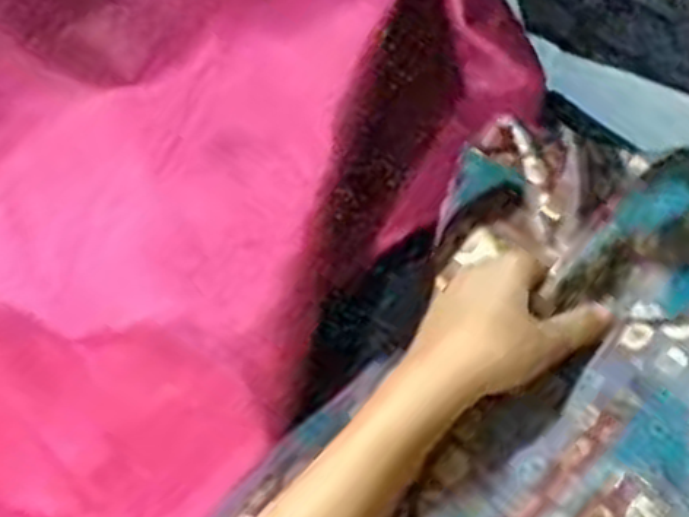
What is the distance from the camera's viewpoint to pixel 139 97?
1.916 ft

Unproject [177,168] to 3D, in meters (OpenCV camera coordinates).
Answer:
(-0.079, -0.043, 0.565)

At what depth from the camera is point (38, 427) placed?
55.2 cm

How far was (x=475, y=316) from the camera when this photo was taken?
19.61 inches

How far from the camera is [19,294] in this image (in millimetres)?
553

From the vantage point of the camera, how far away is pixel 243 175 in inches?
22.67

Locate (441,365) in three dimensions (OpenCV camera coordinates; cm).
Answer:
(4.3, 4.8, 48.8)

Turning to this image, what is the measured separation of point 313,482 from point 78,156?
20.3cm

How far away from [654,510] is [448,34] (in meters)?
0.377

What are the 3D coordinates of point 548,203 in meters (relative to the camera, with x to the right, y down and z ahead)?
(0.118, -0.032, 0.630)

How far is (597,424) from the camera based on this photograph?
515 mm

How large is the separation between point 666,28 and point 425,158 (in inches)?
8.55

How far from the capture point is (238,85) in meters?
0.606

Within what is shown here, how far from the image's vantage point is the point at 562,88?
31.67 inches

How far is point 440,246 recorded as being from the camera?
25.09 inches
